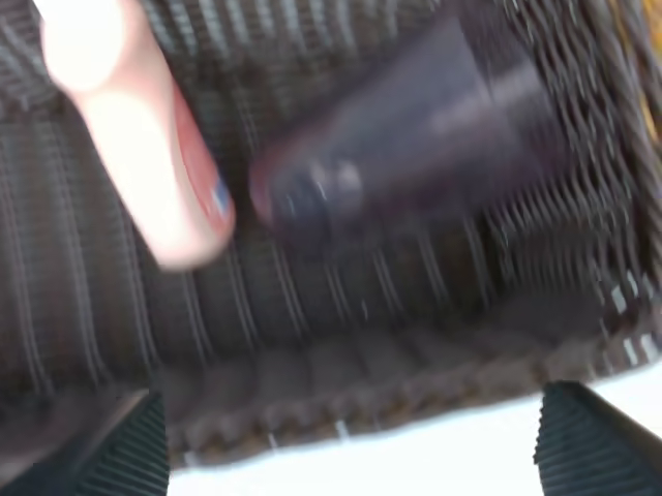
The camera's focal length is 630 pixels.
- claw tip to the dark basket near (x=265, y=336) distance (cm): 15.7
